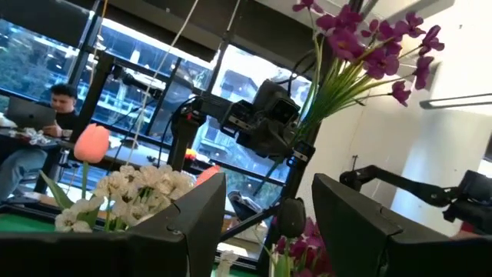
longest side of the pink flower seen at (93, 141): 4.6 cm
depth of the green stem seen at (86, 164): 29.7 cm
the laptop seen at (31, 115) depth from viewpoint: 197.2 cm
